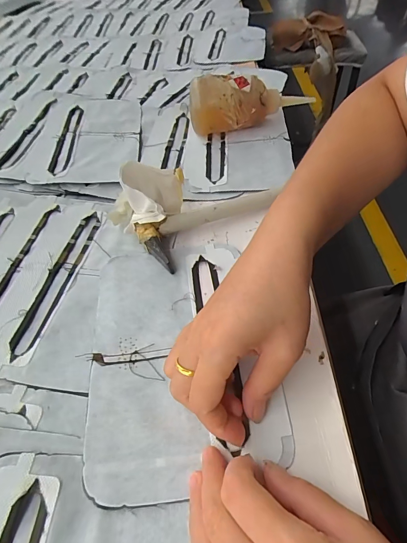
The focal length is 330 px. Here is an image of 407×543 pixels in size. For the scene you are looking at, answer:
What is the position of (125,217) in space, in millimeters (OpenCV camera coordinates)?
(-77, -53, 325)

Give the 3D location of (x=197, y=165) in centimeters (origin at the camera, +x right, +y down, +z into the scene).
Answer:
(-0.7, -12.8, 40.0)

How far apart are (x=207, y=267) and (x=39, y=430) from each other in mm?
177

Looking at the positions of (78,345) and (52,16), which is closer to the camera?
(78,345)

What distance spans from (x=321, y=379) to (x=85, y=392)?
166 millimetres

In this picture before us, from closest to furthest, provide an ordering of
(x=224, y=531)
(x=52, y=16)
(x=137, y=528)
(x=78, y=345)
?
(x=224, y=531) < (x=137, y=528) < (x=78, y=345) < (x=52, y=16)

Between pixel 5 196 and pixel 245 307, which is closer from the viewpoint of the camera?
pixel 245 307

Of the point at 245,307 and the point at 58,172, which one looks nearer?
the point at 245,307

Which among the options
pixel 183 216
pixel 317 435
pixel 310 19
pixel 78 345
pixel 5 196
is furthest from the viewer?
pixel 310 19

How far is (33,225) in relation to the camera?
35.0cm

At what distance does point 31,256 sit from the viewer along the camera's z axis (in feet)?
1.051

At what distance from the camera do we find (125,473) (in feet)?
0.657

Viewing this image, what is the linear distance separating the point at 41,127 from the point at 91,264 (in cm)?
25.8

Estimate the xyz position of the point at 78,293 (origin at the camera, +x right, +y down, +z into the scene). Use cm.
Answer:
(-10.9, 1.9, 29.1)

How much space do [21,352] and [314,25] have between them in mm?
1237

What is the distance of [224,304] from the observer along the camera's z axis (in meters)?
0.195

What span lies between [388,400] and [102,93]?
591mm

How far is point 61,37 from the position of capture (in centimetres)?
70.9

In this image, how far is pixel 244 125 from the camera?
0.426 meters

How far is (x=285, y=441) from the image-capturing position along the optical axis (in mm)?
208

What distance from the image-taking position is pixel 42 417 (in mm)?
226

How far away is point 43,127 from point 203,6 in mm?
629

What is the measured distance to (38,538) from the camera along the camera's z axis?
18.0 cm
